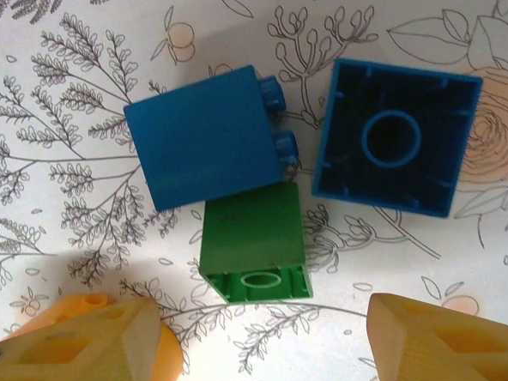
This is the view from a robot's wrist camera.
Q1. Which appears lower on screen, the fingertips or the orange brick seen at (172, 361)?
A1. The orange brick seen at (172, 361).

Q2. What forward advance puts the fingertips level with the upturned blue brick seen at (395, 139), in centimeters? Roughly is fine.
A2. 1 cm.

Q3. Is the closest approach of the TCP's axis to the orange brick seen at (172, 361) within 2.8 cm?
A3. No.

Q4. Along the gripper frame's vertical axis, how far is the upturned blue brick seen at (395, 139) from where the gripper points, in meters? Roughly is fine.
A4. Up 0.05 m.

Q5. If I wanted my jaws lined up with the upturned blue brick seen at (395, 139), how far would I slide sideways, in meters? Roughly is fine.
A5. Right 0.03 m.

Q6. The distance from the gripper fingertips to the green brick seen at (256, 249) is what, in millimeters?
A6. 18 mm.

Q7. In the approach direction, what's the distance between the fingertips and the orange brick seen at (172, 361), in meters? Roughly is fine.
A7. 0.02 m.

